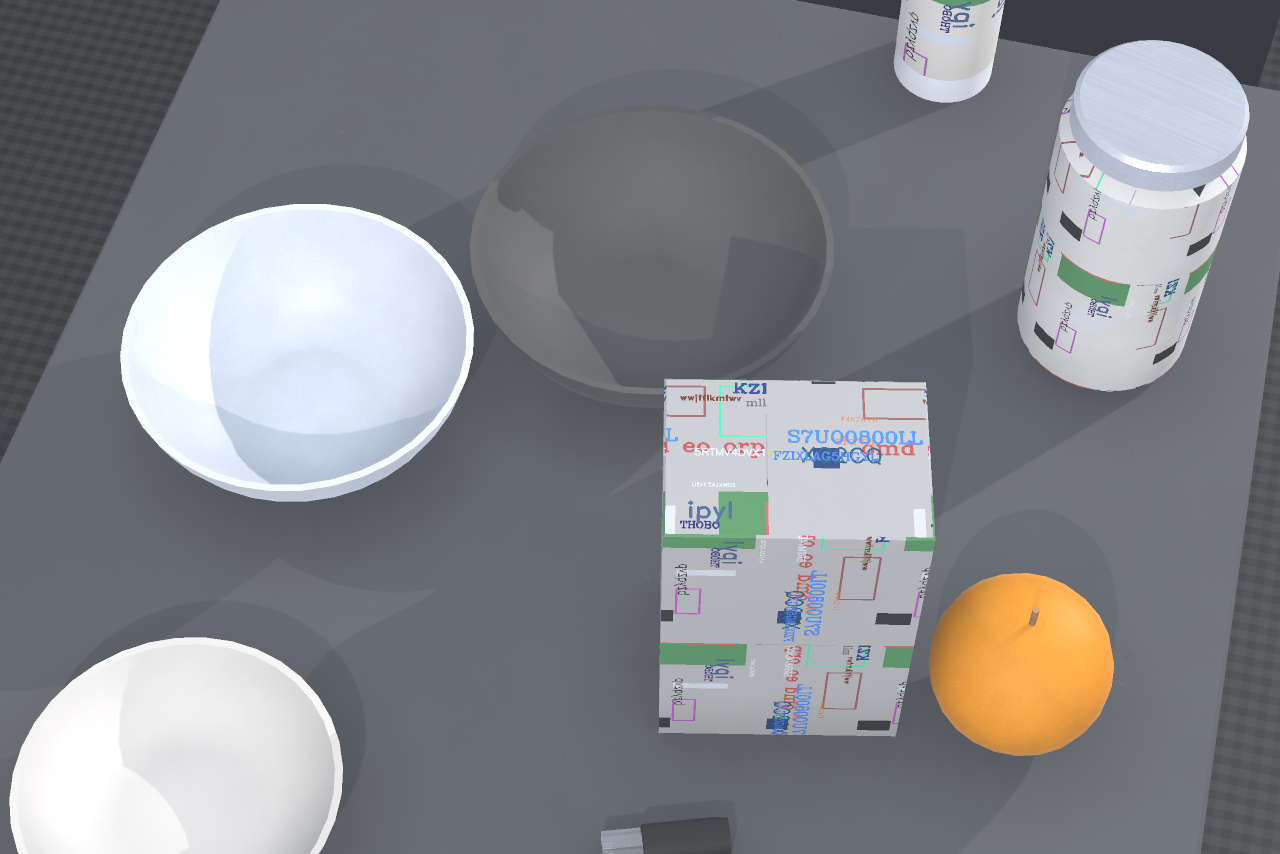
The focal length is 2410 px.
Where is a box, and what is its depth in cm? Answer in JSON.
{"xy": [792, 554], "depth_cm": 81.7}
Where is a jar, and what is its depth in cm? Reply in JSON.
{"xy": [1132, 213], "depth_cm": 91.6}
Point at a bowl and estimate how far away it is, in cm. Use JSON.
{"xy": [297, 351], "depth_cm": 102.6}
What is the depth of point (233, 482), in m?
0.94
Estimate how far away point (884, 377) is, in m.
1.02
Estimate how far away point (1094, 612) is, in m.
0.90
